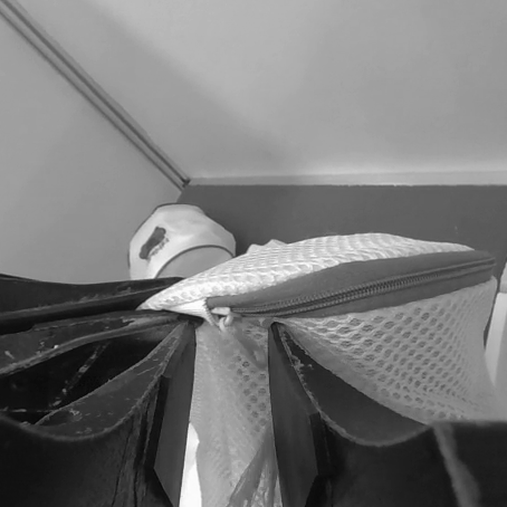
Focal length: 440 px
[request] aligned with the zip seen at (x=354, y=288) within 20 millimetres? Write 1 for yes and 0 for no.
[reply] 0
